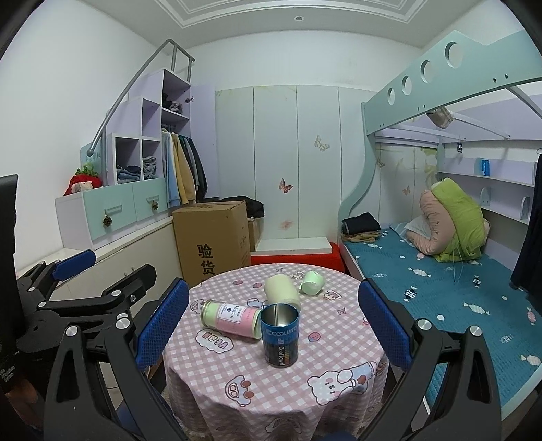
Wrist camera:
> I'd like the distance from the camera to the cardboard box located at (212, 240). I need it in inches. Just the number.
51.4
> distance from camera to the pink-and-green can located at (233, 317) (inches)? Just the number.
15.6
> Given the teal mattress located at (443, 289) and the small green cup located at (312, 281), return the one farther from the camera.
teal mattress
